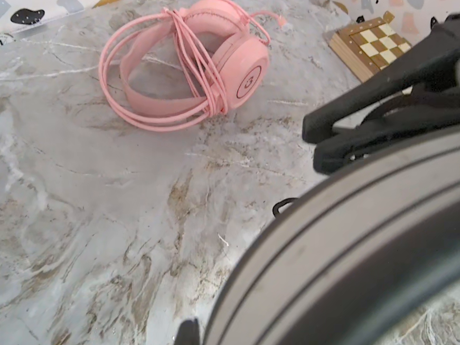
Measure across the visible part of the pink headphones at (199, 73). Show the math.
Real size ≈ 14.5 cm
Endpoints: (177, 10), (214, 114)
Size in the image = sqrt((214 - 177)^2 + (114 - 10)^2) = 110 px
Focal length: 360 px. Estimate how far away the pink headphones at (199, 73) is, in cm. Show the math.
Distance = focal length * real size / size in the image = 360 * 14.5 / 110 = 47.5 cm
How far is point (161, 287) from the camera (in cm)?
38.1
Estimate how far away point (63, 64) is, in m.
0.510
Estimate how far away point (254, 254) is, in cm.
7.1
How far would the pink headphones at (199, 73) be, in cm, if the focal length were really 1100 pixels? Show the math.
Distance = focal length * real size / size in the image = 1100 * 14.5 / 110 = 145.0 cm
